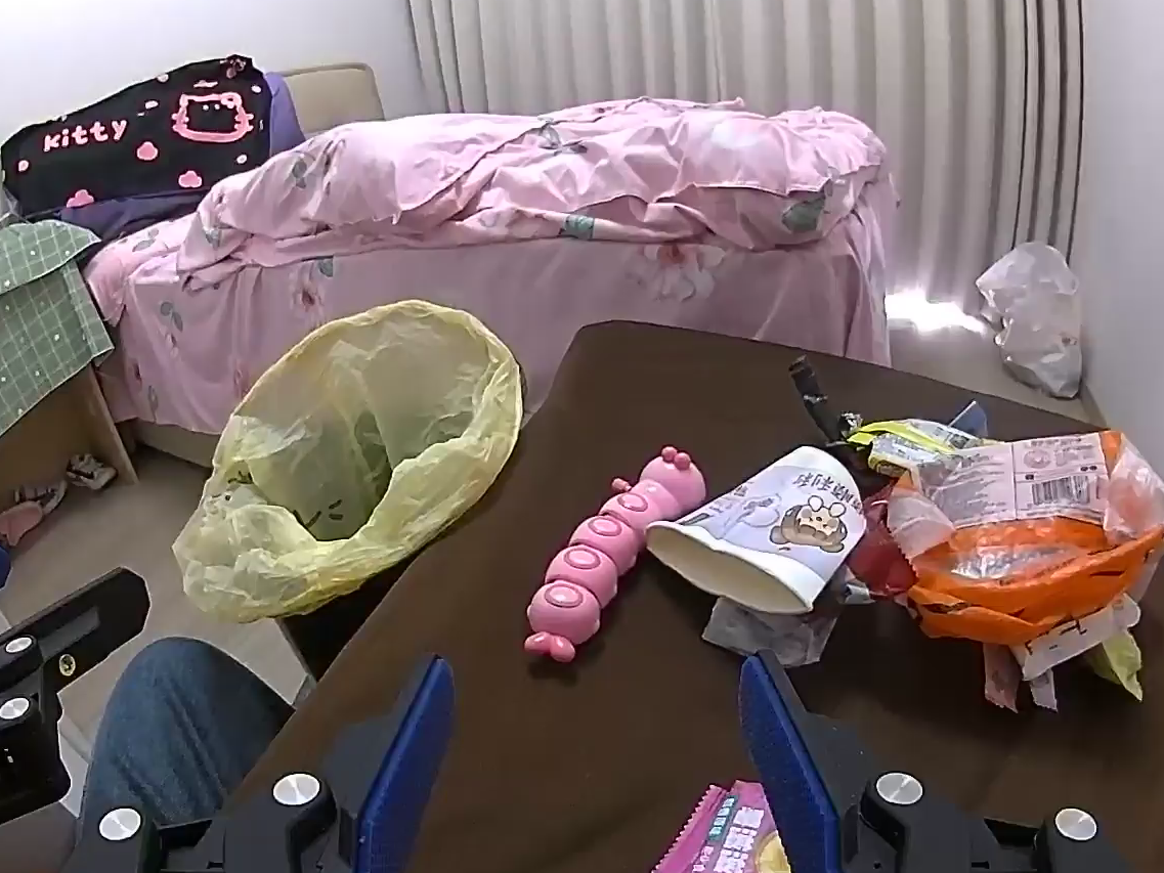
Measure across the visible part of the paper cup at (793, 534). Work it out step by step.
Physical size: about 8.7 cm
Endpoints: (696, 585), (860, 500)
Size in the image = sqrt((860 - 696)^2 + (585 - 500)^2) = 185 px
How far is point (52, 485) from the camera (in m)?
1.411
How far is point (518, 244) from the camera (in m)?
0.690
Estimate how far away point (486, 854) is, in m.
0.200
